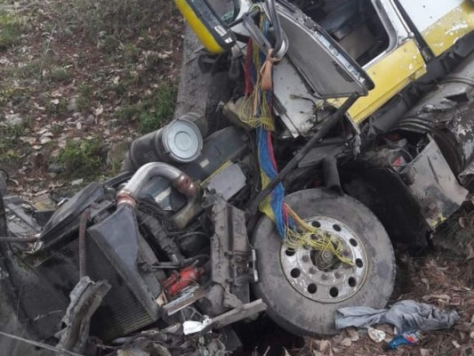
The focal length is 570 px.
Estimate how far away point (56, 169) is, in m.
6.303
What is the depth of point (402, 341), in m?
3.645
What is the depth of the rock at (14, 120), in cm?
698.8
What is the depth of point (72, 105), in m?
7.105
